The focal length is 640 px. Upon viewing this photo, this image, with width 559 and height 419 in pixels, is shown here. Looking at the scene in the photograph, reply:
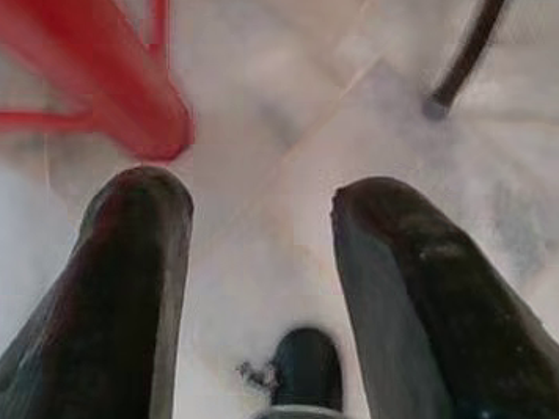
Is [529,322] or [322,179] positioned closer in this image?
[529,322]

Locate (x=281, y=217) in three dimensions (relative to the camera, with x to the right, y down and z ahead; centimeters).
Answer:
(0.1, 0.7, 66.7)

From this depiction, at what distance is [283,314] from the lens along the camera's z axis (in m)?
0.656

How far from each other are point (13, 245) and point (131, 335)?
65.5cm

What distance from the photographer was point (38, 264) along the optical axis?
658 millimetres

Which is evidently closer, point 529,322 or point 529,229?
point 529,322

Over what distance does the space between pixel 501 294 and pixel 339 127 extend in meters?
0.616

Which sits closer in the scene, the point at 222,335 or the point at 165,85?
the point at 165,85

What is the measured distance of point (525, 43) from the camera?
26.63 inches

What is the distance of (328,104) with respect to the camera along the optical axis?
67.7cm

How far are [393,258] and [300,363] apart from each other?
0.559m

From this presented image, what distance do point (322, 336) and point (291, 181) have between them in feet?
0.534

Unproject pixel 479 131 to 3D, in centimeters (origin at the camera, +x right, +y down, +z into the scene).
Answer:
(21.1, -8.4, 67.3)

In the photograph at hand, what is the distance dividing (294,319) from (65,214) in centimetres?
26.7

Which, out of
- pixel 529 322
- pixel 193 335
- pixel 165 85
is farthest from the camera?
pixel 193 335

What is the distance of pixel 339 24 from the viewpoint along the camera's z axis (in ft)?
2.235

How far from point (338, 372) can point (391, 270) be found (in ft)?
1.862

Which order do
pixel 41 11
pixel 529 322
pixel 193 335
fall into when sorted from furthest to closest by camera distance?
pixel 193 335 → pixel 41 11 → pixel 529 322

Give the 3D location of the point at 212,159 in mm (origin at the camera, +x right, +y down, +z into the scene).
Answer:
(-74, -55, 673)

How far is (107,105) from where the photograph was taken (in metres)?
0.509

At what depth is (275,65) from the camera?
2.232ft

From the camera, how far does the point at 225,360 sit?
25.34 inches

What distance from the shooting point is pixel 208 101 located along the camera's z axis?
2.227 ft
